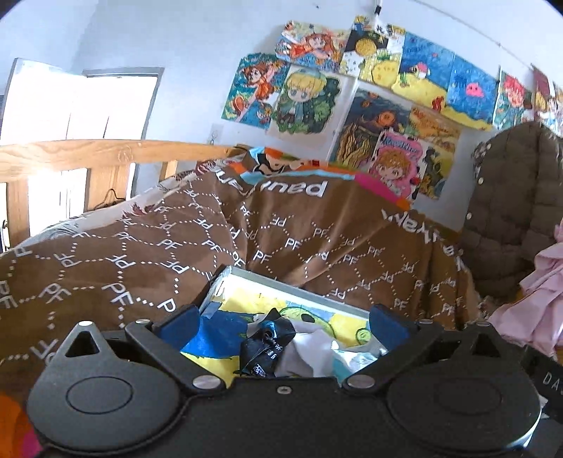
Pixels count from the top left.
<question>What distance separates pixel 429,204 from the camera in m?</question>
<answer>1.050 m.</answer>
<question>Report the depth value at pixel 355,253. [m]</question>
<answer>0.604 m.</answer>
<question>Is the camera more than 0.74 m away from pixel 338,69?</question>
<answer>Yes.</answer>
